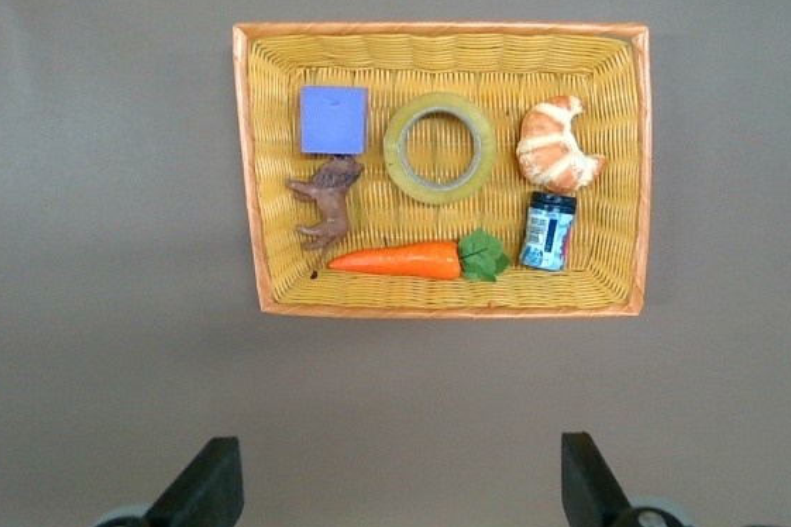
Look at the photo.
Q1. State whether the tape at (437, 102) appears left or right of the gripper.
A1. Right.

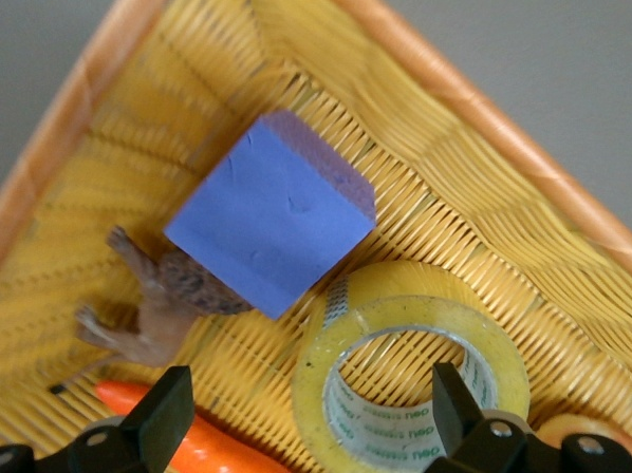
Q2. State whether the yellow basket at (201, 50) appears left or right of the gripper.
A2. Left.

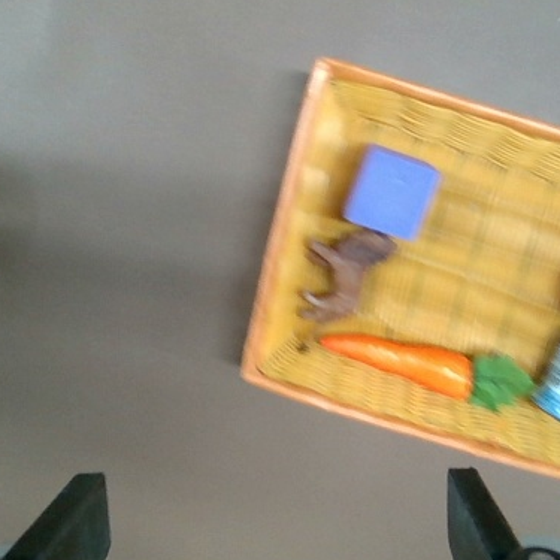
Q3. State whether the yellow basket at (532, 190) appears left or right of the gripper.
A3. Right.

